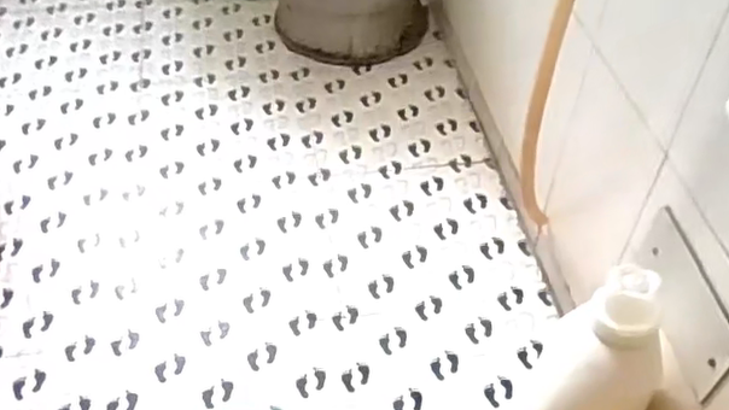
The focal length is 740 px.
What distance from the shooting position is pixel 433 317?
41.15 inches

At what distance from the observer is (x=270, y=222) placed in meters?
1.17

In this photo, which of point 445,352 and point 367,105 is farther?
point 367,105

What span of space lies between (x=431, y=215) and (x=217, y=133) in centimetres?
41.1

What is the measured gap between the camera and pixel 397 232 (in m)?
1.16

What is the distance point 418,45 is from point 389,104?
0.22 meters

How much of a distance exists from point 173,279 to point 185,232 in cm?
9.1

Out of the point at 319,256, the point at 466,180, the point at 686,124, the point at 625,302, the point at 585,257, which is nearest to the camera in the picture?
the point at 625,302

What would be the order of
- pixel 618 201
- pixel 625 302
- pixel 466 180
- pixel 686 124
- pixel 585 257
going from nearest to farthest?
pixel 625 302
pixel 686 124
pixel 618 201
pixel 585 257
pixel 466 180

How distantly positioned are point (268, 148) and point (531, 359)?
23.02 inches

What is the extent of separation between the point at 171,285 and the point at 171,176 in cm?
23.4

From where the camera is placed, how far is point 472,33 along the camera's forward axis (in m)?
1.34

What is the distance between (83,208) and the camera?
119.9 cm

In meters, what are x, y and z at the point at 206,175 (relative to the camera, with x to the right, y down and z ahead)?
(-0.262, -0.046, 1.246)

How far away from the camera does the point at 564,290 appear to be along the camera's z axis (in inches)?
41.41

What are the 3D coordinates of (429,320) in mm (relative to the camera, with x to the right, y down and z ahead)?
(91, 164, 1040)

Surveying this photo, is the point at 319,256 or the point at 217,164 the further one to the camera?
the point at 217,164

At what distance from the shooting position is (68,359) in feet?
3.23

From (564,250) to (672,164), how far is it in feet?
0.97

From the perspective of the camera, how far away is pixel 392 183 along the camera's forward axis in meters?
1.23

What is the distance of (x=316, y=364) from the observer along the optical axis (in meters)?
0.98

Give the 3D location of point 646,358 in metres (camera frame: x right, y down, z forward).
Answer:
(0.267, 0.146, 0.692)

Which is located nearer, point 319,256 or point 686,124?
point 686,124
